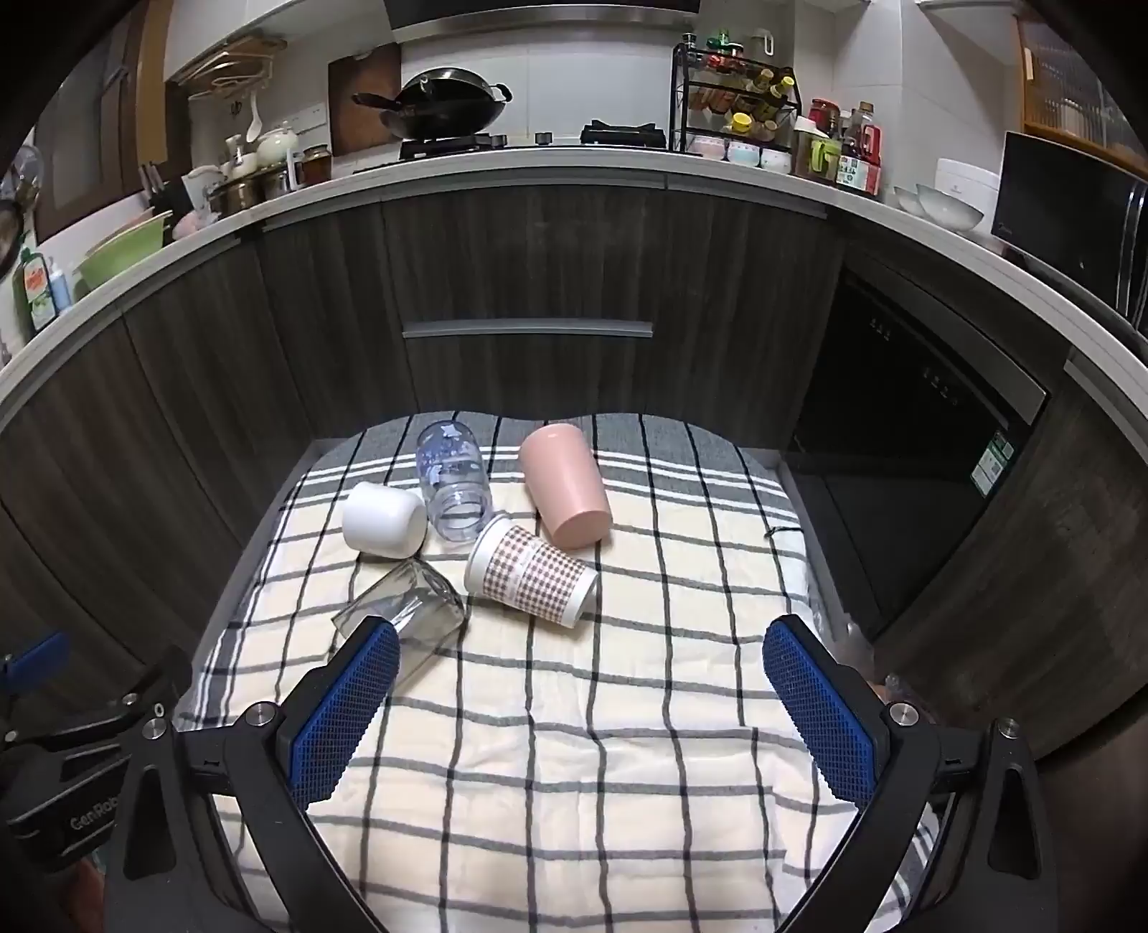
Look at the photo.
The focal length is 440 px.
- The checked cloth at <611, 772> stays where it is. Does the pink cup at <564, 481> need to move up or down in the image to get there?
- Down
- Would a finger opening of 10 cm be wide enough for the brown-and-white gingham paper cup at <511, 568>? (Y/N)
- Y
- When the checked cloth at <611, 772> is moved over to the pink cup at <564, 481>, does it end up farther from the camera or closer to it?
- Farther
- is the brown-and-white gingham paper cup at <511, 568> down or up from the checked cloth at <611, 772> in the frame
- Up
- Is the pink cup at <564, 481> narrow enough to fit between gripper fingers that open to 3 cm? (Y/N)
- N
